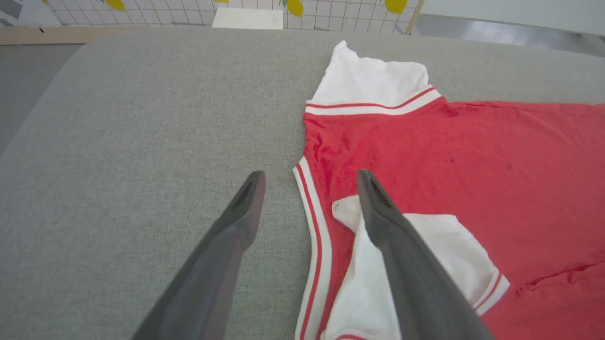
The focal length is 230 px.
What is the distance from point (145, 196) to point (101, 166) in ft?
0.200

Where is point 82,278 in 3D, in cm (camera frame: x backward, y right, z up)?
(-17.1, -17.2, -9.3)

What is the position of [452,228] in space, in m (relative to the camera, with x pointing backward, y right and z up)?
(-0.187, 0.124, -0.056)

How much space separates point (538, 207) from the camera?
216 millimetres

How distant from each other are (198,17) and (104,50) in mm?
574

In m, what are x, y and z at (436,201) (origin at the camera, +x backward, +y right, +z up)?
(-0.208, 0.124, -0.037)

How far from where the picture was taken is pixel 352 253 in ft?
0.560

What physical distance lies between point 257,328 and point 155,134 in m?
0.203

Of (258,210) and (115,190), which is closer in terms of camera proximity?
(258,210)

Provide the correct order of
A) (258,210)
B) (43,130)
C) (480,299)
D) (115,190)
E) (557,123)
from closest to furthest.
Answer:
(258,210) < (480,299) < (115,190) < (43,130) < (557,123)

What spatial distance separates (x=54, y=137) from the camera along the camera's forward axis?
0.771 feet

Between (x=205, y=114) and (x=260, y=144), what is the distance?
7.3 centimetres

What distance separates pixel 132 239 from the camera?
0.186 metres

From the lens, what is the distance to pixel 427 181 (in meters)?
0.218

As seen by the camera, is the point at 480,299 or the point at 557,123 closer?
the point at 480,299

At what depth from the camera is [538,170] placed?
23.6cm

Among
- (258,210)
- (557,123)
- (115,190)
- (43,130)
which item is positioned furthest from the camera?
(557,123)

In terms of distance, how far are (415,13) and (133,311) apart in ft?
3.379

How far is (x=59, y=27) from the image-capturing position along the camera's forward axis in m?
0.756

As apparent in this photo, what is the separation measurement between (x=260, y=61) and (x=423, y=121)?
213mm

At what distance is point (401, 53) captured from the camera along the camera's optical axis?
0.328 meters

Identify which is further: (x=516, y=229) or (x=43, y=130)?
(x=43, y=130)

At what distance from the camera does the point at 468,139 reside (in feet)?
0.812
